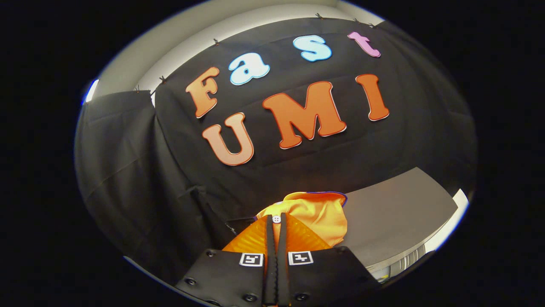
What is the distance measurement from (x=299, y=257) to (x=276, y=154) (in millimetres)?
698

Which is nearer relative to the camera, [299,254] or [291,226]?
[299,254]

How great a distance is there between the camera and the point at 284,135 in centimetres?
70.4

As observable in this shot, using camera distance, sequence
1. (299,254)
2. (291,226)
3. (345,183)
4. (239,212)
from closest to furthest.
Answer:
(299,254) < (291,226) < (345,183) < (239,212)

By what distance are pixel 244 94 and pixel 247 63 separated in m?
0.230

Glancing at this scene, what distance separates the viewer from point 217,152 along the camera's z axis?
0.805 metres

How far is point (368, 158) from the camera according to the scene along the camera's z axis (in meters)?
0.686

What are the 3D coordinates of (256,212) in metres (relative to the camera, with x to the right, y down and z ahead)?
(-0.146, 0.490, 0.939)

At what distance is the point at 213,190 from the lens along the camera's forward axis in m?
0.866

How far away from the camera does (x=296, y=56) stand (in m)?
0.549

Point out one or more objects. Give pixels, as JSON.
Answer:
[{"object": "orange garment", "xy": [319, 217]}, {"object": "small white button", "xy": [276, 219]}, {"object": "pale wall", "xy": [179, 47]}, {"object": "black cloth wall", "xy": [127, 170]}]

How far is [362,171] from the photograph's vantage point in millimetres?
717

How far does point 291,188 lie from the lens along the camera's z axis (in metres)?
0.818

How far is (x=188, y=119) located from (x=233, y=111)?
1.199ft

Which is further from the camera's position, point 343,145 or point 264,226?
point 343,145

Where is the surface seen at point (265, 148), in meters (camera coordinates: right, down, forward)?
(-0.062, -0.048, 0.747)

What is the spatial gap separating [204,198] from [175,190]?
0.729 feet

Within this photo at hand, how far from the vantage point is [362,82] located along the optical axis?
0.539m
